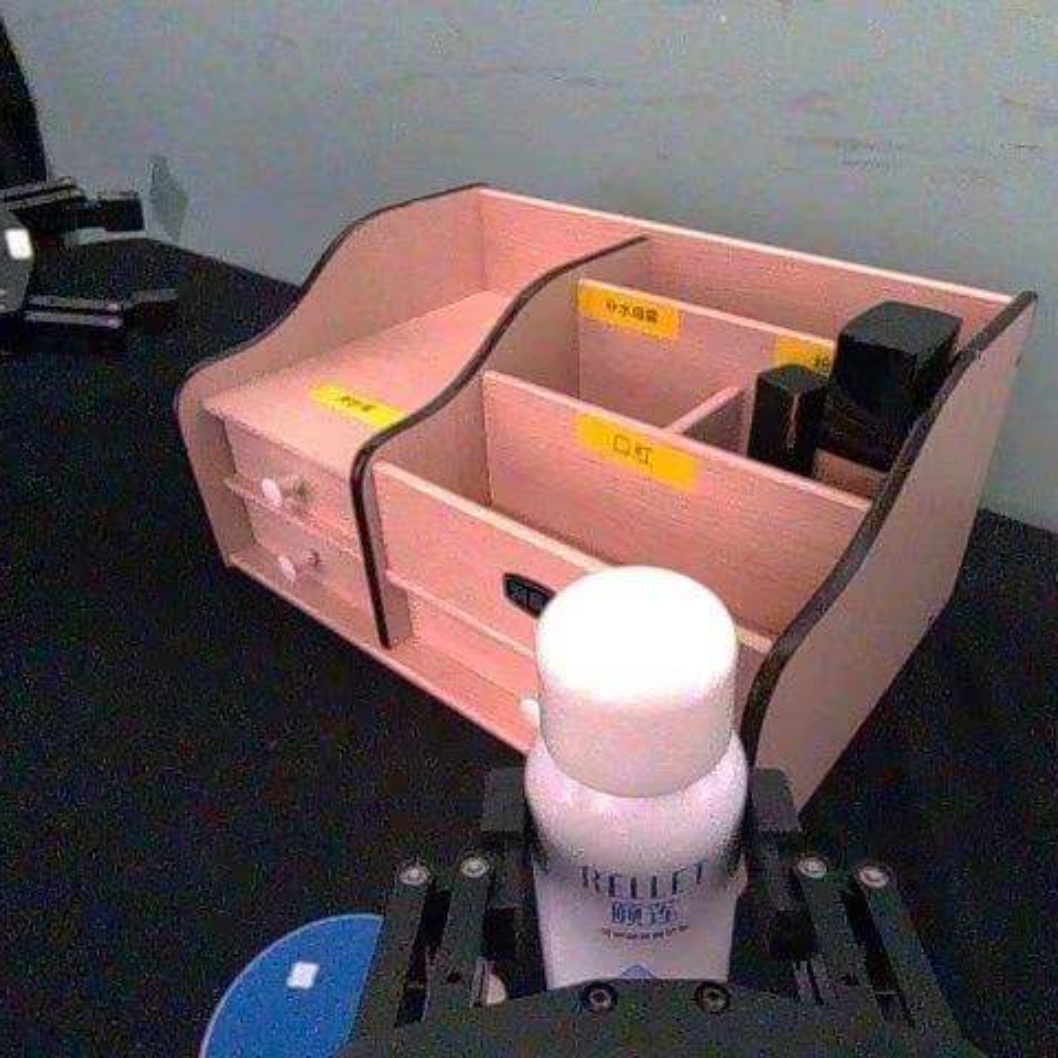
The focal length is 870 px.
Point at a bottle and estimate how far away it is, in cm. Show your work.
Pixel: (638, 770)
Edge pixels: (525, 779), (745, 770)
Size in pixels = sqrt((745 - 525)^2 + (779 - 770)^2) = 220 px
True size: about 3.7 cm
Depth = focal length * true size / size in pixels = 870 * 3.7 / 220 = 14.6 cm
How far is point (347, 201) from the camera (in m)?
0.65
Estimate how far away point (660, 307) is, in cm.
34.1
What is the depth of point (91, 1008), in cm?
23.7
